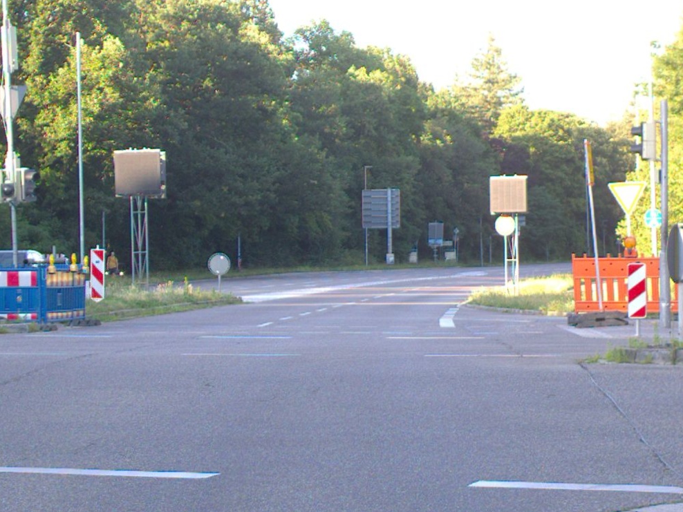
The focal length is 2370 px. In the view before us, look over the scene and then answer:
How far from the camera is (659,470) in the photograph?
1406 centimetres

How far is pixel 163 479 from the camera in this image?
13.9 m

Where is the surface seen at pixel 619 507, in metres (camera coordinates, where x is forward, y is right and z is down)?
(12.39, 1.46, 1.31)

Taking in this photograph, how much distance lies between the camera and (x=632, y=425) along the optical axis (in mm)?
16798

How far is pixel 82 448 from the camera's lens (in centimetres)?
1575

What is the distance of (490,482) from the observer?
13.5m

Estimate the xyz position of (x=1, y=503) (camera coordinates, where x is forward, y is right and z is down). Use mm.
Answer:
(12883, -1848, 1335)

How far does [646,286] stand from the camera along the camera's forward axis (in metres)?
33.0

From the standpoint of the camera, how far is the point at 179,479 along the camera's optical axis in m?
13.9

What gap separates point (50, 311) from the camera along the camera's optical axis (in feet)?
131

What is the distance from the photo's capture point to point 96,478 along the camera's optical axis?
14.0 m
